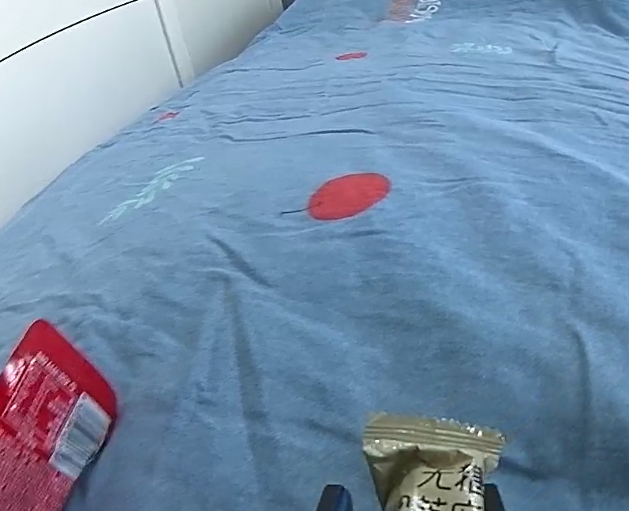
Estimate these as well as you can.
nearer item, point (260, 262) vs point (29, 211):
Point (260, 262).
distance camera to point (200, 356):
18 cm.
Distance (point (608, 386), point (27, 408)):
19 cm.
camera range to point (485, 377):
14 cm.
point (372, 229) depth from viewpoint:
22 cm.
